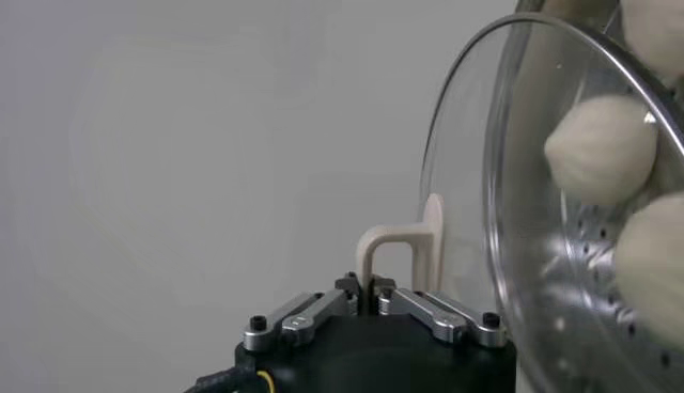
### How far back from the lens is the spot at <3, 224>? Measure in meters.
0.573 meters from the camera.

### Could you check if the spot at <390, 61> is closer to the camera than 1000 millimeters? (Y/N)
Y.

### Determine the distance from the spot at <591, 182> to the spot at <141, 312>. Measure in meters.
The distance is about 0.633 meters.

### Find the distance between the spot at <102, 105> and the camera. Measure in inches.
It's roughly 21.0 inches from the lens.

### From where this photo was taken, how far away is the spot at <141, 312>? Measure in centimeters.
Estimated at 57.5 centimeters.

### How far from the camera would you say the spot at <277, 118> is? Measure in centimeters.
Its depth is about 51.5 centimeters.

